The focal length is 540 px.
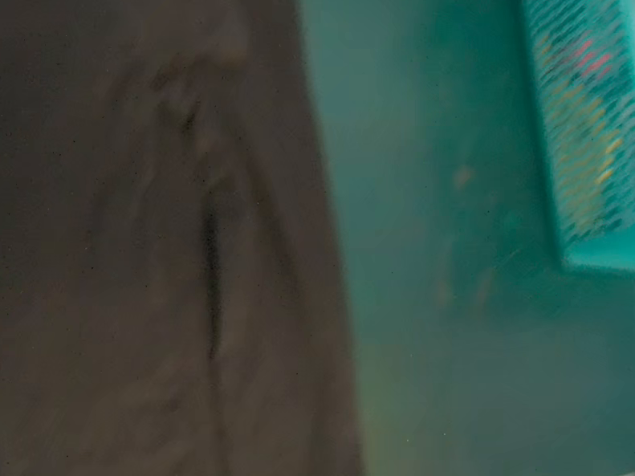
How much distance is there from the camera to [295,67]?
1.256 feet

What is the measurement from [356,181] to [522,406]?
0.23 meters

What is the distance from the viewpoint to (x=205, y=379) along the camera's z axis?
299 mm

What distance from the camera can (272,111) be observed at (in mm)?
363

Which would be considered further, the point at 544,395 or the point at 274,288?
the point at 544,395

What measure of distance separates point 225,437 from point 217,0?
257 millimetres

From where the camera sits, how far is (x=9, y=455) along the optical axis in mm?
230

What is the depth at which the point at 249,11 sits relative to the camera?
367 millimetres

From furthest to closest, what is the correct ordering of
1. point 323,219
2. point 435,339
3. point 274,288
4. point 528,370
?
point 528,370, point 435,339, point 323,219, point 274,288

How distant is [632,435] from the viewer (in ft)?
1.85

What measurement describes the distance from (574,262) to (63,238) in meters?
0.45

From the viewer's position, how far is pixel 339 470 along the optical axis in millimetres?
342

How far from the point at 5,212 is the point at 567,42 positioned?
1.639ft

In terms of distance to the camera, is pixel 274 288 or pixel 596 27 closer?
pixel 274 288

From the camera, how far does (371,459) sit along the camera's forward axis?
1.183 feet

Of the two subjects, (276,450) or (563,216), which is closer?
(276,450)

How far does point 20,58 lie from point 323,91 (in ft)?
0.67

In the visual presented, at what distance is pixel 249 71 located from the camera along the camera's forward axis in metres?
0.36

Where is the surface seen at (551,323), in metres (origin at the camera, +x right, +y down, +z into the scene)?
(0.205, 0.073, 0.515)

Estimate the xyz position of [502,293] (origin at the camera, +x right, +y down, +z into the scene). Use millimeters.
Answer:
(152, 45, 480)

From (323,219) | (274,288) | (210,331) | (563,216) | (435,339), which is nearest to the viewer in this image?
(210,331)

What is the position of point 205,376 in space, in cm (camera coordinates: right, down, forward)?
(-6.5, 7.5, 29.9)

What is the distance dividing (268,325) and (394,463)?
0.13m
